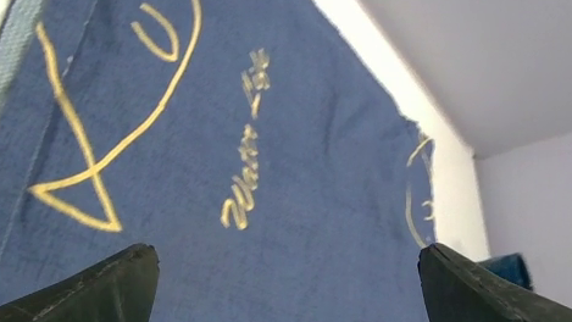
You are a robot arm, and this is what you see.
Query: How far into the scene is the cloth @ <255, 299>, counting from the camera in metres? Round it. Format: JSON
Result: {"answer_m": 0.31}
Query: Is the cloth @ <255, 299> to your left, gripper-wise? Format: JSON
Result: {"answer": true}
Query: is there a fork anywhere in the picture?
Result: no, there's no fork in view.
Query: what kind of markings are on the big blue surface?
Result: it has yellow lines on it, some long and curved or angled and some in tight squiggles.
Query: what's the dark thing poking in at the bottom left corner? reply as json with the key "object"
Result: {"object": "gripper finger"}
